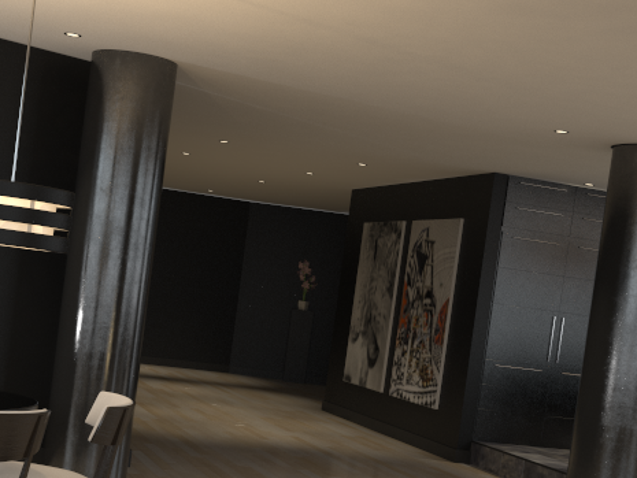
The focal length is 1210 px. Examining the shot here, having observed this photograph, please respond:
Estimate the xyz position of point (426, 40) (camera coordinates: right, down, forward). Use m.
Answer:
(0.55, -1.00, 6.30)

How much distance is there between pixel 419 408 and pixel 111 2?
688 cm

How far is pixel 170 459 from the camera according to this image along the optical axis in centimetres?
907

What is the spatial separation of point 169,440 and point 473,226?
3.62 meters

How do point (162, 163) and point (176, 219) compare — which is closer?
point (162, 163)

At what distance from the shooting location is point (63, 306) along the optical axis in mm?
7649

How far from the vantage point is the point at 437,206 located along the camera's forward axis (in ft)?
41.0

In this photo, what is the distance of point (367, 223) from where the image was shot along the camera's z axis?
14.2m

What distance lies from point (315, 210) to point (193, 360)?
3054mm

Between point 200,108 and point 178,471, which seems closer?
point 178,471

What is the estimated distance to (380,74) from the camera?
7365 millimetres

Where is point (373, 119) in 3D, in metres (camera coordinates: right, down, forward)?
(0.40, -0.88, 9.17)

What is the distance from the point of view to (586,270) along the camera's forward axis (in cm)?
1170

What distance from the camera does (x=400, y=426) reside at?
12.5m

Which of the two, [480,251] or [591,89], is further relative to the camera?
[480,251]

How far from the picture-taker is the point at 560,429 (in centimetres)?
1161

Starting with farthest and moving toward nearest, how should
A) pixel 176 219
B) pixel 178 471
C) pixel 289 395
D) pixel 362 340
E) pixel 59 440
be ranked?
pixel 176 219 → pixel 289 395 → pixel 362 340 → pixel 178 471 → pixel 59 440

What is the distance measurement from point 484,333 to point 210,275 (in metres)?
8.24

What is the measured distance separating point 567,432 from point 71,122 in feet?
19.7

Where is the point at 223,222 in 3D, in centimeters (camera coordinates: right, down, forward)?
(-149, -25, 1902)

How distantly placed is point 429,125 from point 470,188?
2838 millimetres

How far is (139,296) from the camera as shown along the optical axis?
25.1 feet

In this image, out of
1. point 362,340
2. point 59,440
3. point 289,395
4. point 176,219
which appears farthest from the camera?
point 176,219
